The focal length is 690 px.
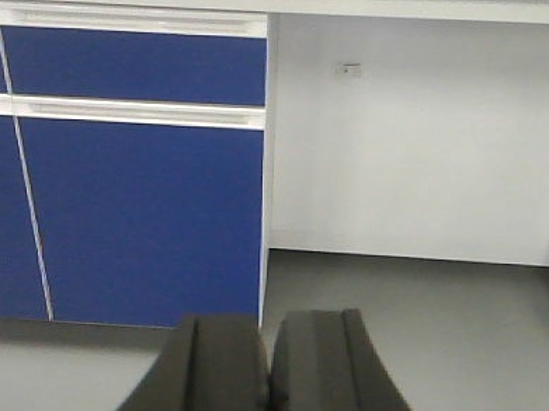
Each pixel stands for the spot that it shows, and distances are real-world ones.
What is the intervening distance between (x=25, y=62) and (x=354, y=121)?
0.658 metres

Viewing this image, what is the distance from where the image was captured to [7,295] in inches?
49.95

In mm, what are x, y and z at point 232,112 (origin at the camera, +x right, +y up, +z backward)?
(-63, 141, -1042)

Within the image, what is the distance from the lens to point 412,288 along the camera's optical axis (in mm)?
1467

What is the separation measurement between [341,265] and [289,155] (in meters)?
0.272

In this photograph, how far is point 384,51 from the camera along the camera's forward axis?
1325mm

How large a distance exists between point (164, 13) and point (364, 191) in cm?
67.4

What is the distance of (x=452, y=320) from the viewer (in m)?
1.387

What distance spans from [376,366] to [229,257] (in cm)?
109.1

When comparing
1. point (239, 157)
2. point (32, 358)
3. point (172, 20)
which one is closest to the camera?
point (172, 20)

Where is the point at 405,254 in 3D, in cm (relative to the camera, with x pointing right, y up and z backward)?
(29.5, -11.0, -156.9)

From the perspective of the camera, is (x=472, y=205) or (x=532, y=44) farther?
(x=472, y=205)

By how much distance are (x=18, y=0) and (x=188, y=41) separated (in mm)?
244

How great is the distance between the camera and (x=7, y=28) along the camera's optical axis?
996 millimetres

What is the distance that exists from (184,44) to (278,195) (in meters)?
0.583

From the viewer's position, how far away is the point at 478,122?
54.66 inches

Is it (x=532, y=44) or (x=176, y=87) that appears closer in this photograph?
(x=176, y=87)

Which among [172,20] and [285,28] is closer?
[172,20]

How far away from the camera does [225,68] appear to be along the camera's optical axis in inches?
39.56

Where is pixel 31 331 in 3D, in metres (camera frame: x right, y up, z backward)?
(-0.467, -0.243, -1.339)

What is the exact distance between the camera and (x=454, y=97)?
1.363 m

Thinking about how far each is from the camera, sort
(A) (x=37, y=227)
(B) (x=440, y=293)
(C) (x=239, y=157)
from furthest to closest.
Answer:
(B) (x=440, y=293), (A) (x=37, y=227), (C) (x=239, y=157)

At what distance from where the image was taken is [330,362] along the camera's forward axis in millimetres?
98
